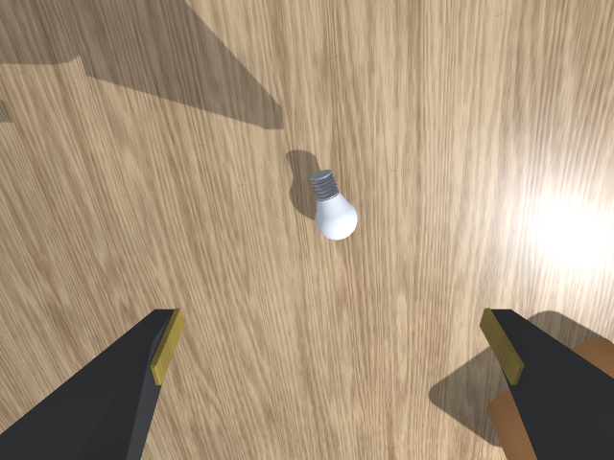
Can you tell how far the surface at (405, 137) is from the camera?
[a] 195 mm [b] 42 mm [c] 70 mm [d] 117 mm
a

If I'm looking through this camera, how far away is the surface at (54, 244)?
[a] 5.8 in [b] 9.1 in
b

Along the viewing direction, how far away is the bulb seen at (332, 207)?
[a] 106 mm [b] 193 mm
b

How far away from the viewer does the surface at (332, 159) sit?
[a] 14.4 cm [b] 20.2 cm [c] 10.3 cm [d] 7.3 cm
b

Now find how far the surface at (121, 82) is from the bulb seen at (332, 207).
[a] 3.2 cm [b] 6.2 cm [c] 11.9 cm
c

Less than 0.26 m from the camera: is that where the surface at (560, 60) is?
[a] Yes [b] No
a

